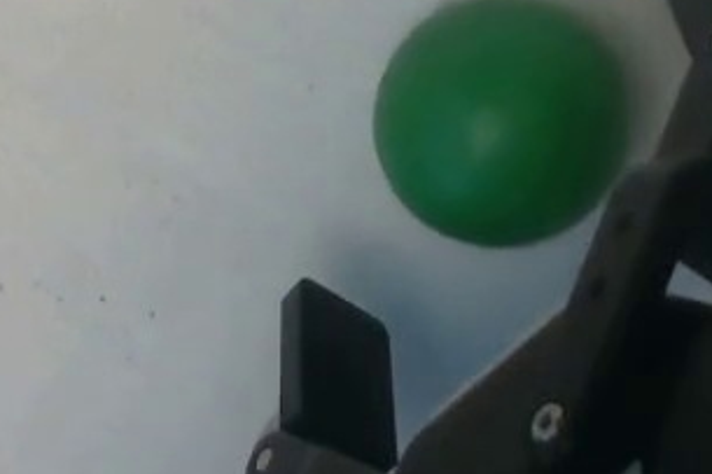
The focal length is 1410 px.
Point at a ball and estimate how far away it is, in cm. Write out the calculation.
Location: (500, 120)
Opposite edges: (374, 120), (629, 120)
Span in pixels = 629 - 374 = 255 px
Real span ~ 4.3 cm
Distance = focal length * real span / span in pixels = 1410 * 4.3 / 255 = 23.8 cm
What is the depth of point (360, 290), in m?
0.299
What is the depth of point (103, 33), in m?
0.264
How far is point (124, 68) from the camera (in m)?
0.268
